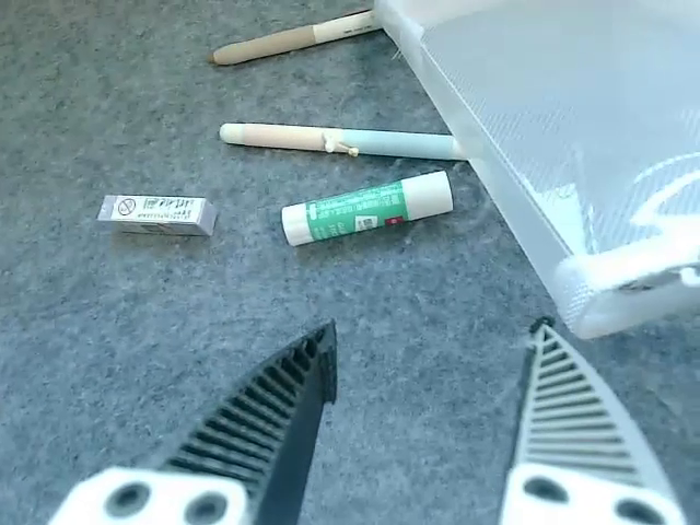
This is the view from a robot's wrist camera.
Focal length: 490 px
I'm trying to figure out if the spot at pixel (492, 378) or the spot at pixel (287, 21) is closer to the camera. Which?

Pretty sure it's the spot at pixel (492, 378).

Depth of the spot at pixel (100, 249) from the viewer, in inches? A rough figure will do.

I'd say 10 inches.

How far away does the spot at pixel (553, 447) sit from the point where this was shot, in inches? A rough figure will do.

3 inches from the camera.

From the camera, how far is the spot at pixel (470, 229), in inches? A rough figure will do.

9 inches or so.

